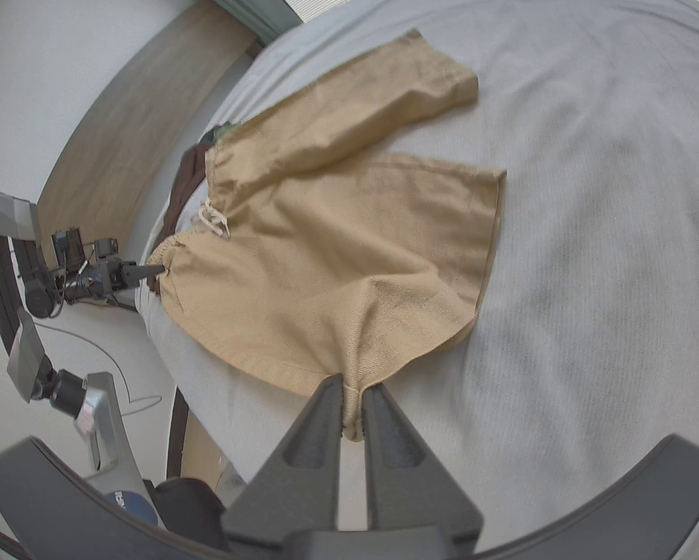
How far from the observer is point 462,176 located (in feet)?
0.54

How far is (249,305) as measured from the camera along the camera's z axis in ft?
0.81

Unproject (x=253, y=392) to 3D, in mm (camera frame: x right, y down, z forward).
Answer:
(-105, 125, 234)

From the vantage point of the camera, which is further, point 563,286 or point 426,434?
point 426,434

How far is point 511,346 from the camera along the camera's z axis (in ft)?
0.40

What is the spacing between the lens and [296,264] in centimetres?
23.1

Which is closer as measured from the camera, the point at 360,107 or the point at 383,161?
the point at 383,161

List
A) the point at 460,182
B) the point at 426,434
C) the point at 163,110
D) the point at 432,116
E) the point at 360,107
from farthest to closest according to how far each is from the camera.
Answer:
the point at 163,110, the point at 360,107, the point at 432,116, the point at 460,182, the point at 426,434

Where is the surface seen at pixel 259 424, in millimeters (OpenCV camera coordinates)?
(-94, 154, 217)

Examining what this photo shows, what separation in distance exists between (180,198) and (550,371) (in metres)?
0.70

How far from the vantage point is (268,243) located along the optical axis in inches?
10.36

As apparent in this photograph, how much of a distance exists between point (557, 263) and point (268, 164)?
0.32 m

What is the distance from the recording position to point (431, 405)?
0.463 feet

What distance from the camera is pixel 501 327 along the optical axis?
12.9 cm

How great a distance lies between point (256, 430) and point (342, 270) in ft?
0.64

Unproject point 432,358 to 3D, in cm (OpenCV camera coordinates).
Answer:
(5.5, 5.3, 14.9)

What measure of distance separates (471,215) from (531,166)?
2.54 inches

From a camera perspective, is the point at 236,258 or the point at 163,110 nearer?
the point at 236,258

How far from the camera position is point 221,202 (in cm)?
34.3

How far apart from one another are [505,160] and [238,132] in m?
0.45

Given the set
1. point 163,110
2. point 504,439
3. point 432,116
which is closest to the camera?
point 504,439

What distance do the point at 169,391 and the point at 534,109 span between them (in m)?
1.54

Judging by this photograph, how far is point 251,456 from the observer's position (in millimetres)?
213
